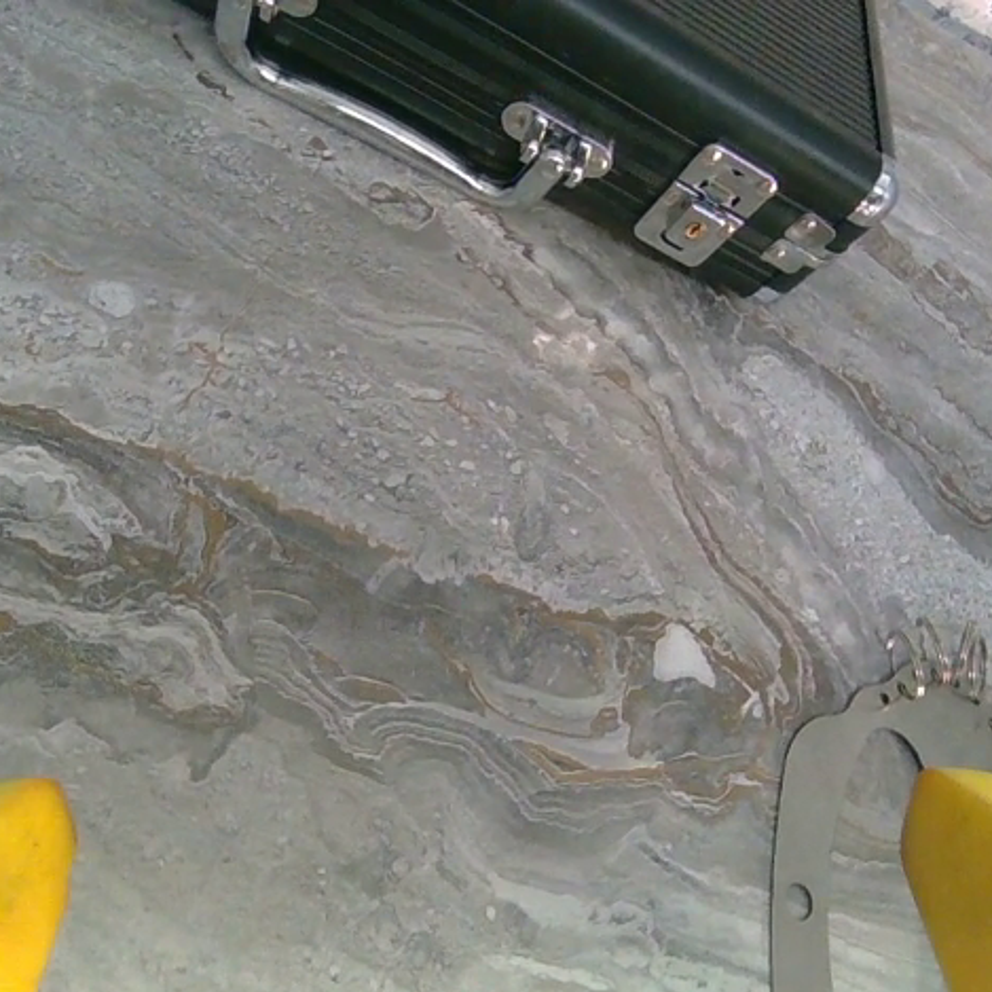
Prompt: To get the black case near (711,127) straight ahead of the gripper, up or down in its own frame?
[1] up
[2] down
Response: 1

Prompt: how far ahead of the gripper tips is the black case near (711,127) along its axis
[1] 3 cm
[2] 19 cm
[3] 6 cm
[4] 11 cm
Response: 2

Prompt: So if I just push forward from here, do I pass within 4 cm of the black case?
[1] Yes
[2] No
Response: 2

